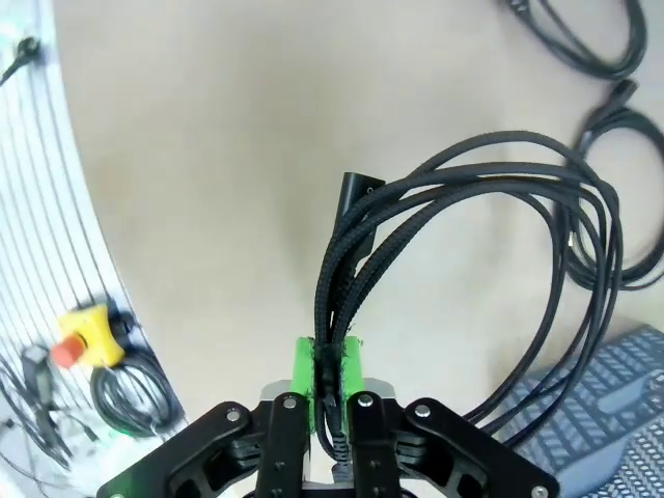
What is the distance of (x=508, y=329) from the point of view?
294 mm

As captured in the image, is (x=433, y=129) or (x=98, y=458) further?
(x=98, y=458)

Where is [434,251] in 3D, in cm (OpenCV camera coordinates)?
(7.6, -0.5, 27.3)

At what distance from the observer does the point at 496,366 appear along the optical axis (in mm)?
305

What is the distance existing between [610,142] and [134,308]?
43.0 cm

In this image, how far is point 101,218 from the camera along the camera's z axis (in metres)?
0.265

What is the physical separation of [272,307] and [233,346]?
50 millimetres

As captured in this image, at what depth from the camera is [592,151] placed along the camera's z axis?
247mm

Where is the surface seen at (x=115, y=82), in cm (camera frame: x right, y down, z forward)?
(-16.7, -13.5, 23.3)

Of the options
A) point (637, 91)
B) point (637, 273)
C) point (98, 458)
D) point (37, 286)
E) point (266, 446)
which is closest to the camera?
point (266, 446)

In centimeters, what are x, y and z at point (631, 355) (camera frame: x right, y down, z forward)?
(28.1, 9.1, 26.3)

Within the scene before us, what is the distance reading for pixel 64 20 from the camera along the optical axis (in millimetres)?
212

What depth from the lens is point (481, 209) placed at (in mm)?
263

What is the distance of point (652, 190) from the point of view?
25.4cm

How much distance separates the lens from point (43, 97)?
35.9 centimetres

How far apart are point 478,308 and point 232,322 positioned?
0.653 feet

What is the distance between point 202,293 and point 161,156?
0.111 metres

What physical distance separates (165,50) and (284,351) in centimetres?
25.4

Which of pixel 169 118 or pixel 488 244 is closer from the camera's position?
pixel 169 118

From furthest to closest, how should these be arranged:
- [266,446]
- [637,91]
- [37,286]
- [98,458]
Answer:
[98,458] > [37,286] > [637,91] > [266,446]

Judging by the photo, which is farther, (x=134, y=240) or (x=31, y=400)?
(x=31, y=400)

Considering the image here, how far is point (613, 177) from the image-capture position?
0.828 ft

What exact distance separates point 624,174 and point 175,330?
0.412 meters
